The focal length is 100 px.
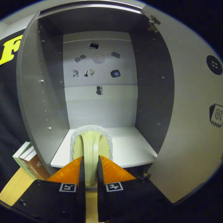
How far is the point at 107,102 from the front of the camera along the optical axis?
468 mm

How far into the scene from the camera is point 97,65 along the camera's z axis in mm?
412

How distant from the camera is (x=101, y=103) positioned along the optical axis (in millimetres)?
465

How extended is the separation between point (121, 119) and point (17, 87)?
453 millimetres

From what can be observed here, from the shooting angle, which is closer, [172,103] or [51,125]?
[172,103]

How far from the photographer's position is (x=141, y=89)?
16.66 inches

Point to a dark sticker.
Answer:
(217, 115)

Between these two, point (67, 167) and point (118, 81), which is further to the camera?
point (118, 81)

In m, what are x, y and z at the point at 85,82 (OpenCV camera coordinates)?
(-0.113, -0.150, 0.426)

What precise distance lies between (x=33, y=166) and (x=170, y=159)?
480 mm

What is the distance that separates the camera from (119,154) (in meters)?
0.29

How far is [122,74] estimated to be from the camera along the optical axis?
439mm

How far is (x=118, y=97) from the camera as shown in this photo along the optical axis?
46.6 cm

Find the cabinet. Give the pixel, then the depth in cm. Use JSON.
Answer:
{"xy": [45, 102], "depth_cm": 24.1}

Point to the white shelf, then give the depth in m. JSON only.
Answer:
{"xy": [132, 151], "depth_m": 0.307}

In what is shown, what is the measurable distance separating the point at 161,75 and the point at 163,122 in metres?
0.15

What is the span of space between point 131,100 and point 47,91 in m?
0.36

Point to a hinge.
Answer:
(152,23)

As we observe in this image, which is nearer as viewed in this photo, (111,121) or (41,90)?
(41,90)

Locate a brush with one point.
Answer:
[92,144]

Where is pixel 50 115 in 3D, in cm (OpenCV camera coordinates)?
(-18.6, 1.5, 27.3)

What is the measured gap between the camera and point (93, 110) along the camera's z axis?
0.47m

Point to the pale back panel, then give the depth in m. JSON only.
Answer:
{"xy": [101, 109], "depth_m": 0.475}
